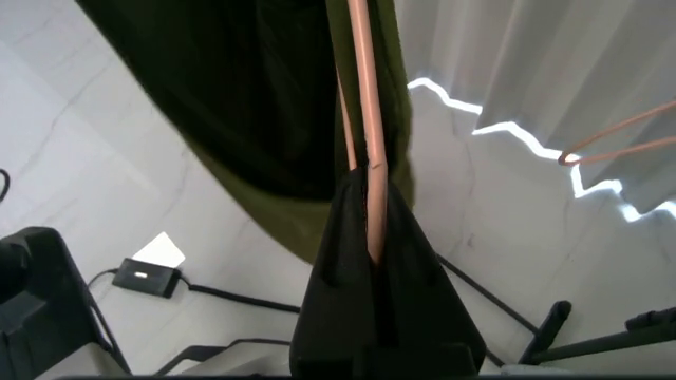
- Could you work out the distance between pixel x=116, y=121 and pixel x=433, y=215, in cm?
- About 150.1 cm.
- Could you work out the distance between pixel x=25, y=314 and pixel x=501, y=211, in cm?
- About 121.7 cm.
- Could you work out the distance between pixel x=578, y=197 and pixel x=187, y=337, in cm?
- About 136.6 cm.
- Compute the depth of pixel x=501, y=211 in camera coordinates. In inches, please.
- 45.9 in from the camera.
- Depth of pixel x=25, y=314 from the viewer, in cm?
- About 40.8 cm from the camera.
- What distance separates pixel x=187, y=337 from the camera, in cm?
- It's about 104.5 cm away.
